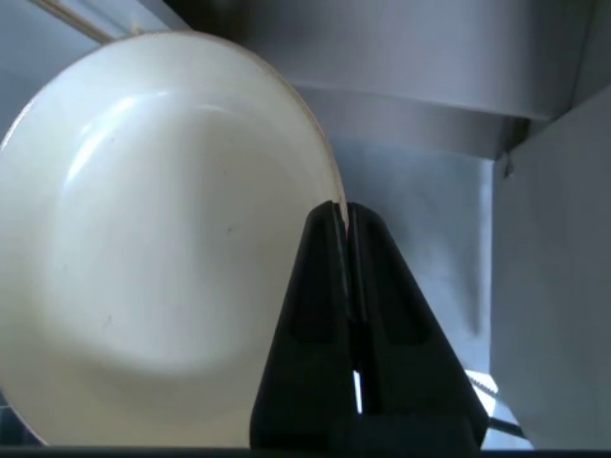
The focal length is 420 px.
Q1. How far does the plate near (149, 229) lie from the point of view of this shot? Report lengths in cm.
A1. 19.0

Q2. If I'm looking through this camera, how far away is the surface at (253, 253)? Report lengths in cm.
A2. 17.9

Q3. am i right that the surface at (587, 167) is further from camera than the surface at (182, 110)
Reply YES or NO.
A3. YES

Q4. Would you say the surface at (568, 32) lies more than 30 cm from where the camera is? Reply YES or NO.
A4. YES

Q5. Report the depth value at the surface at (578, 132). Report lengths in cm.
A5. 37.3

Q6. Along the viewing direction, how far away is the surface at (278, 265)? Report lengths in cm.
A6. 17.3

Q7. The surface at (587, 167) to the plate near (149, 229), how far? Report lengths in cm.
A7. 34.9

